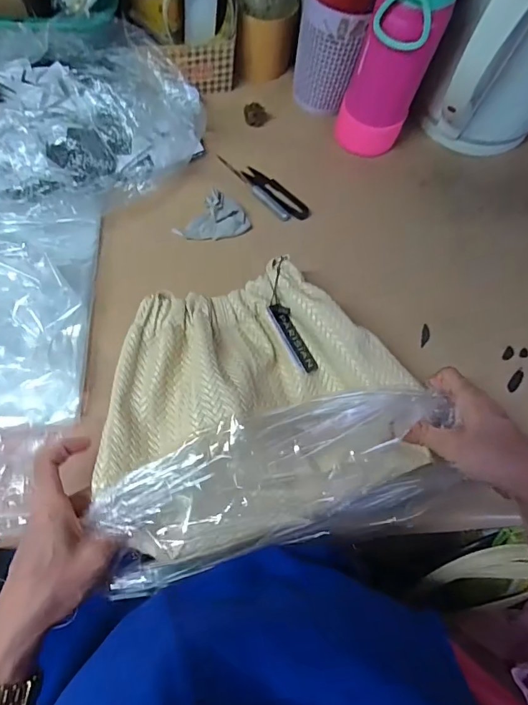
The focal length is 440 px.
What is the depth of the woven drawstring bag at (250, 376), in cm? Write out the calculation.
Edge pixels: (91, 493), (418, 382)
Actual size ≈ 30.2 cm
Size in pixels = √((418 - 91)² + (493 - 382)²) = 345 px
Depth = focal length × actual size / size in pixels = 440 × 30.2 / 345 = 38.5 cm
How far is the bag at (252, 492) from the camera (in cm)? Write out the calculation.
Edge pixels: (88, 519), (449, 419)
Actual size ≈ 30.2 cm
Size in pixels = √((449 - 88)² + (519 - 419)²) = 375 px
Depth = focal length × actual size / size in pixels = 440 × 30.2 / 375 = 35.4 cm
